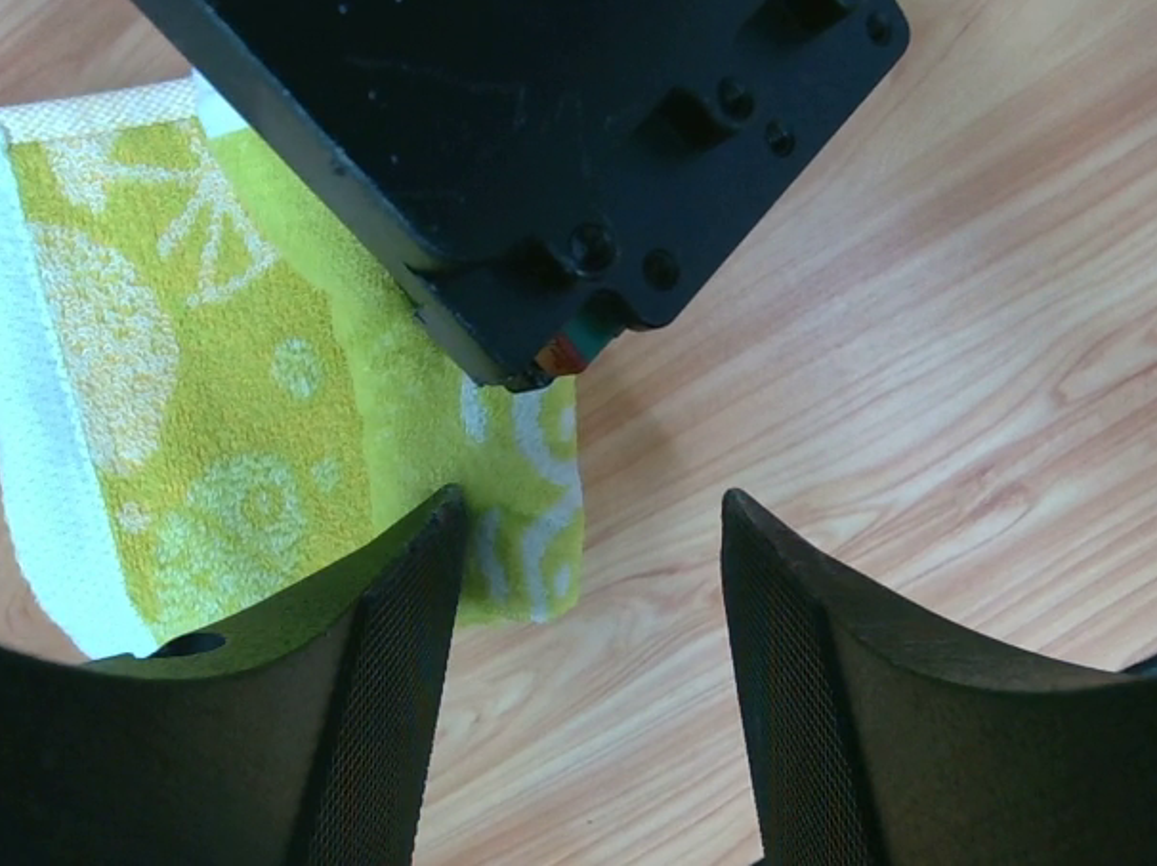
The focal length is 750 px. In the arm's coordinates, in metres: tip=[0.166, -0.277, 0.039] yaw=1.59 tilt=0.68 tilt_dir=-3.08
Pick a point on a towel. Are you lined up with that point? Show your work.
Towel: at (222, 399)
Spot straight below the gripper: (597, 475)
Error right in the picture ≈ -0.081 m
Error up in the picture ≈ 0.021 m
Picture right, in the arm's axes = (cos(yaw), sin(yaw)) = (cos(1.59), sin(1.59)) = (-0.019, 1.000)
Picture up, in the arm's axes = (-sin(yaw), cos(yaw)) = (-1.000, -0.019)
Move = error right * picture right + error up * picture up = -0.081 * (-0.019, 1.000) + 0.021 * (-1.000, -0.019) = (-0.019, -0.081) m
Target = tip + move = (0.166, -0.277) + (-0.019, -0.081) = (0.147, -0.358) m
Distance to move = sqrt((-0.019)^2 + (-0.081)^2) = 0.083 m
Lined up (within 0.02 m)? 0.083 >= 0.02, so no
